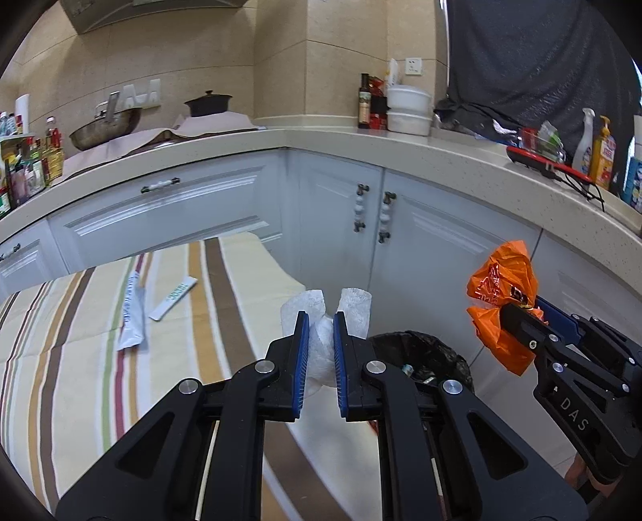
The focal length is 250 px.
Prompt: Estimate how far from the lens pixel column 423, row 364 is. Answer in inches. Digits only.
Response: 17.9

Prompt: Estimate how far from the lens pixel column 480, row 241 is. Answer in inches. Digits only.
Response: 14.4

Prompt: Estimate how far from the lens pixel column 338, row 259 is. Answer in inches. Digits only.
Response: 28.7

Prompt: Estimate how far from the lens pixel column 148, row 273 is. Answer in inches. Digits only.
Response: 13.4

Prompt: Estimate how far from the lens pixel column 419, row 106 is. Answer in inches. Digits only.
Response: 28.7

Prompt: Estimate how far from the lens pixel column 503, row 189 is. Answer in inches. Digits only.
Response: 11.0

